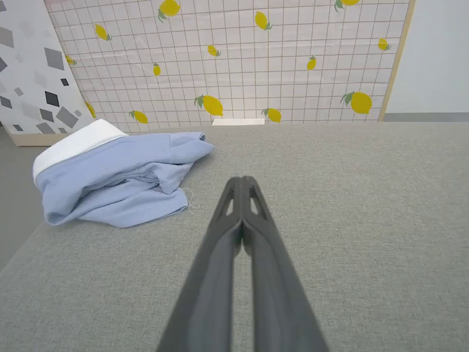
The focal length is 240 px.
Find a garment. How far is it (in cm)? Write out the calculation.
Pixel: (112, 186)
Endpoints: (116, 138), (140, 223)
Apparent span = sqrt((140 - 116)^2 + (223 - 138)^2) = 88 px
True span ≈ 11.8 cm
Depth = focal length * true span / apparent span = 240 * 11.8 / 88 = 32.2 cm
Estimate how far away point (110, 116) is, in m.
1.083
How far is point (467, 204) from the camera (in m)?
0.269
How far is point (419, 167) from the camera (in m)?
0.329
